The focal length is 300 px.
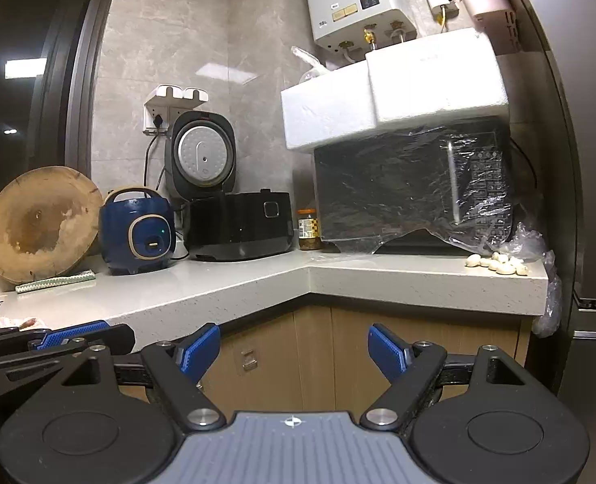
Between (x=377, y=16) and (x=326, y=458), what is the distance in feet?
3.67

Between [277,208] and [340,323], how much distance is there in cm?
37.4

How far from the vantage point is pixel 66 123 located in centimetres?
70.7

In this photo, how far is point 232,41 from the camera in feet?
3.60

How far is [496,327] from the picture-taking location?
1.190 feet

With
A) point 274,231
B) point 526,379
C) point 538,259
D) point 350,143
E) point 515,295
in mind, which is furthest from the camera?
point 274,231

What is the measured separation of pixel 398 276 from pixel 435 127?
0.30 metres

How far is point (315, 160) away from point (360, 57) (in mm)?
595

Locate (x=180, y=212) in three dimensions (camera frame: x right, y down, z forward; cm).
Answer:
(-39.1, -10.1, 93.4)

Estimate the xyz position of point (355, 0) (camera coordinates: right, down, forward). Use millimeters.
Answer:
(209, -870, 789)

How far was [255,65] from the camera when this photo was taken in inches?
40.66

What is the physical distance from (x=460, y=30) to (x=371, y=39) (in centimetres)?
51.2

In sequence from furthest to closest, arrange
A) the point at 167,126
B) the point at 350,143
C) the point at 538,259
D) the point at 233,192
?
the point at 233,192, the point at 167,126, the point at 350,143, the point at 538,259

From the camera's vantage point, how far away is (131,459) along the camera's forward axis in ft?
0.12

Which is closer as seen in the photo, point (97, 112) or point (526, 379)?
point (526, 379)

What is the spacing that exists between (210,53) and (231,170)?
0.57m

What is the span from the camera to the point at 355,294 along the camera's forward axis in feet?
1.71

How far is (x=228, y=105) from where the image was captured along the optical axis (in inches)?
44.89

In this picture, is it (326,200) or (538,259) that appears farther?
(326,200)

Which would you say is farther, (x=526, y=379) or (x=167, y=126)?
(x=167, y=126)

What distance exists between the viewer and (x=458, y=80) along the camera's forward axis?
1.397 feet

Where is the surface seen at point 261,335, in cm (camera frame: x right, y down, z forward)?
(-6.4, 16.2, 49.7)

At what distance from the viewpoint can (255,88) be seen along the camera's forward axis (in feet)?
3.43
